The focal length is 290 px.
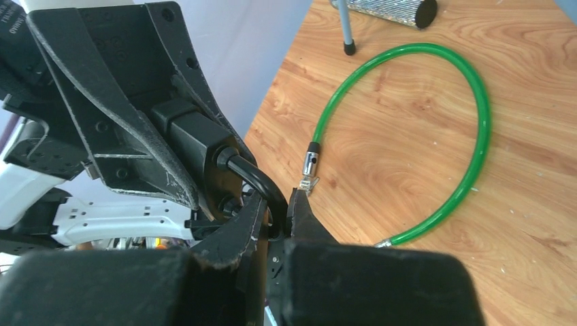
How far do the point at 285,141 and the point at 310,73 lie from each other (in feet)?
0.488

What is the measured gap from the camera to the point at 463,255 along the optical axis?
288mm

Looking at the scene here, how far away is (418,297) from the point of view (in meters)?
0.030

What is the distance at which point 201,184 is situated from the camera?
0.463 feet

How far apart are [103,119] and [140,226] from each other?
32.3 centimetres

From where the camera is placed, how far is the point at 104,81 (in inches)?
5.72

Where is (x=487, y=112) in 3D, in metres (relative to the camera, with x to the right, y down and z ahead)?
(0.209, -0.051, 0.299)

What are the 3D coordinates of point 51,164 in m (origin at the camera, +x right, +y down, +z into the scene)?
(-0.226, 0.003, 0.279)

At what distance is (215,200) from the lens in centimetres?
14.8

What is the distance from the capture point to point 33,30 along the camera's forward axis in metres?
0.139

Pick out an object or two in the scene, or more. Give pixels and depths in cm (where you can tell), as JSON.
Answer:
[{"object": "black curved shackle", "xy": [254, 177], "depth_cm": 13.0}, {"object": "green cable", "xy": [484, 122]}]

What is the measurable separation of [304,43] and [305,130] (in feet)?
0.736

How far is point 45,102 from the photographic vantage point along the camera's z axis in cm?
23.6

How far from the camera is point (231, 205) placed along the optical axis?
0.153 metres

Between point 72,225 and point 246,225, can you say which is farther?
point 72,225

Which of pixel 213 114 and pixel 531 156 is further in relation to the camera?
pixel 531 156

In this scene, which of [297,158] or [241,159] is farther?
[297,158]

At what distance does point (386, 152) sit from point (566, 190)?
18.5 centimetres
